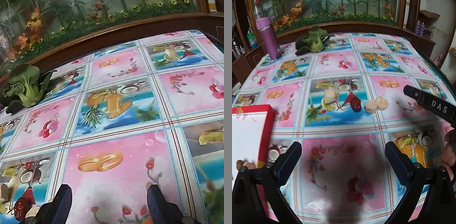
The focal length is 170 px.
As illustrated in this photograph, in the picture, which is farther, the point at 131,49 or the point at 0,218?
the point at 131,49

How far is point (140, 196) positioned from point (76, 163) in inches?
3.53

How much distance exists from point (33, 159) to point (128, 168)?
0.480ft

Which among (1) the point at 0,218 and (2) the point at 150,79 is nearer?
(1) the point at 0,218

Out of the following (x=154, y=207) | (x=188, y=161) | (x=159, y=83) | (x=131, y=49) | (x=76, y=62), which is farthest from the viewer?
(x=76, y=62)

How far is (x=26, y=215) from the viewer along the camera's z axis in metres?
0.139

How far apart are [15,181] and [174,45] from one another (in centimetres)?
43.4

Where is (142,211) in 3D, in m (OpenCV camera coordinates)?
(0.027, 0.084, 0.125)

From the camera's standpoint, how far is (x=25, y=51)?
1171mm

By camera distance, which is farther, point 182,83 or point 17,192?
point 182,83

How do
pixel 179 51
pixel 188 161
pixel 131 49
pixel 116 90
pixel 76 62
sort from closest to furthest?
pixel 188 161 → pixel 116 90 → pixel 179 51 → pixel 131 49 → pixel 76 62

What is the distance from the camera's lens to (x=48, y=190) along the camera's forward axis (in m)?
0.173

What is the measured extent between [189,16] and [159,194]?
1.249 metres

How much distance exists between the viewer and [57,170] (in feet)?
0.635

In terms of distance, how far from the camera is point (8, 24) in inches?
40.93

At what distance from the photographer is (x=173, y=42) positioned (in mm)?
394

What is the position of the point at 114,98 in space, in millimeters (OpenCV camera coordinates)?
(4, -22, 284)

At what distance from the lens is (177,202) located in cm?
12.2

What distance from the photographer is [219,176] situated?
0.126m

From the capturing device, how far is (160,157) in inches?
6.52

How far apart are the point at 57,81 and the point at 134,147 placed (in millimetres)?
339

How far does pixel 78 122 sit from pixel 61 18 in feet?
3.776

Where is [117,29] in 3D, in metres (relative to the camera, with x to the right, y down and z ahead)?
(0.040, -0.568, 1.061)
